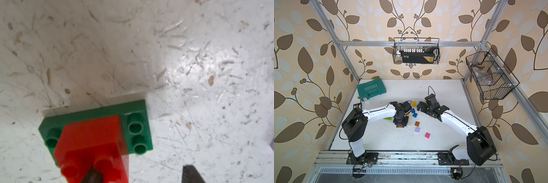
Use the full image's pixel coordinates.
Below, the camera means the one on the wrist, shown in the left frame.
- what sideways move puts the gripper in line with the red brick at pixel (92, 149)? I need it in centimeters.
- Best guess: 2.4 cm to the left.
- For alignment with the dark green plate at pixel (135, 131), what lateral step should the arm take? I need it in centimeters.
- About 0.4 cm to the left.
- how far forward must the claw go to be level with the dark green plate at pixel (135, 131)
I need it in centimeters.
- Something like 1.8 cm.
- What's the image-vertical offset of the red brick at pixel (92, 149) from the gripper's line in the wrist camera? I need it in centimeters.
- Moving 1.7 cm up aligns it.
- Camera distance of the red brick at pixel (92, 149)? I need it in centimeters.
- Maybe 8.8 cm.
